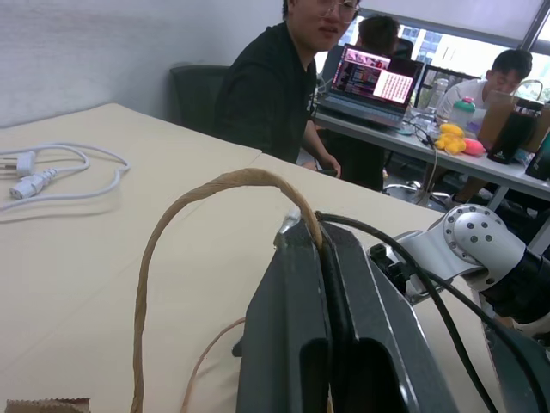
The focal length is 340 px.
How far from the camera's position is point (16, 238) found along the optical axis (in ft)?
1.191

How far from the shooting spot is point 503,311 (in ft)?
0.985

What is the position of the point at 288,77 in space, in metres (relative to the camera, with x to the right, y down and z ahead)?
(0.034, -0.340, 0.874)

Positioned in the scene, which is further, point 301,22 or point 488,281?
point 301,22

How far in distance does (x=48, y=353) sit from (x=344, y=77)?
3.927 feet

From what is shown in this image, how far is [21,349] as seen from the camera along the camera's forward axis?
271 mm

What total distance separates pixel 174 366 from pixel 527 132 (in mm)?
1209

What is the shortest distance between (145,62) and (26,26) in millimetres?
316

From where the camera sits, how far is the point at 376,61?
1.164 metres

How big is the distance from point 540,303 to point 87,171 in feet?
1.856

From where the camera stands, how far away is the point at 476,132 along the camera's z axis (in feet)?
3.928

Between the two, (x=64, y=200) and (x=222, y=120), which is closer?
(x=64, y=200)

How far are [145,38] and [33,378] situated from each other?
2.754 ft

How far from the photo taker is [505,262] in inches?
10.94

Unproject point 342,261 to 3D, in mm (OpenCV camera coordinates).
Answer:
(14, 11, 72)

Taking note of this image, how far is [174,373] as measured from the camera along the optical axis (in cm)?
28.0

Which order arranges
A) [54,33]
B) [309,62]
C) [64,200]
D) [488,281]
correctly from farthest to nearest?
[309,62] → [54,33] → [64,200] → [488,281]

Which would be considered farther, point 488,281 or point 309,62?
point 309,62

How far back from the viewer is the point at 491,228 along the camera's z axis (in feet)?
0.927

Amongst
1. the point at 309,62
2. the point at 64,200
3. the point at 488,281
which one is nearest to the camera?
the point at 488,281

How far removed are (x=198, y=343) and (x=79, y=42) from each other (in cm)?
70.1

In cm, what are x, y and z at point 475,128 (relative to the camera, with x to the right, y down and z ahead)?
(72.3, -28.7, 120.7)

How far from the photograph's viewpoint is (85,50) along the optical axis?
0.717 metres
